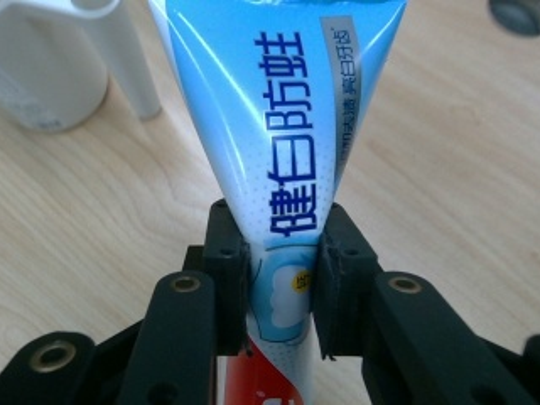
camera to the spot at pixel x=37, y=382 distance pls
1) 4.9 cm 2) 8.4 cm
1)
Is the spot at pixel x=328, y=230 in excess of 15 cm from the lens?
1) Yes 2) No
2)
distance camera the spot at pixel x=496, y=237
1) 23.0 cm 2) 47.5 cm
1)
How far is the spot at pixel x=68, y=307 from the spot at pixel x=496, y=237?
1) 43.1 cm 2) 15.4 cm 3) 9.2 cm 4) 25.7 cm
4)
